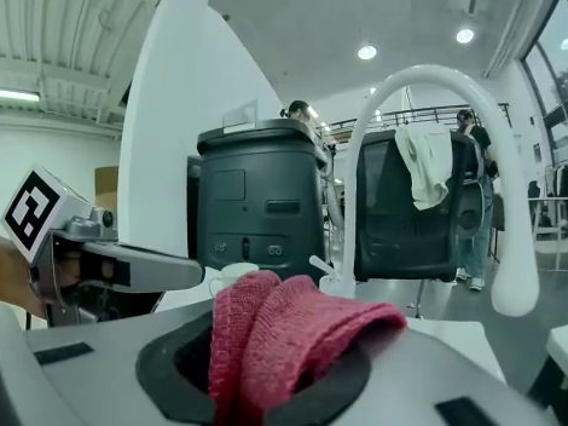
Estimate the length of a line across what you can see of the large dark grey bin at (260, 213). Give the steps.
Physical span ≈ 51.4 cm
Opposite edges: (199, 198), (321, 200)
Span in the image = sqrt((321 - 199)^2 + (200 - 198)^2) = 122 px
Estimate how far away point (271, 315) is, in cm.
6.8
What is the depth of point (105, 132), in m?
2.895
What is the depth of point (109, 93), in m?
2.027
